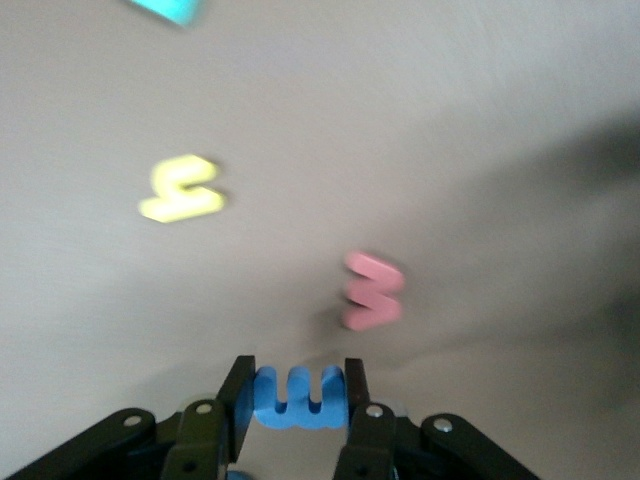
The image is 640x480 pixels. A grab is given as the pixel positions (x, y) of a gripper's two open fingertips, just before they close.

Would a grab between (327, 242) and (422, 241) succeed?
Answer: No

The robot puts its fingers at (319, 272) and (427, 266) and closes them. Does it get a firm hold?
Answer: Yes

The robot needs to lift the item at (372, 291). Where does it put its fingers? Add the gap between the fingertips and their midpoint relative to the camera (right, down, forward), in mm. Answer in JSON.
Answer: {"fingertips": [[326, 292], [419, 295]], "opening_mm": 44, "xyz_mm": [24, 23, 184]}

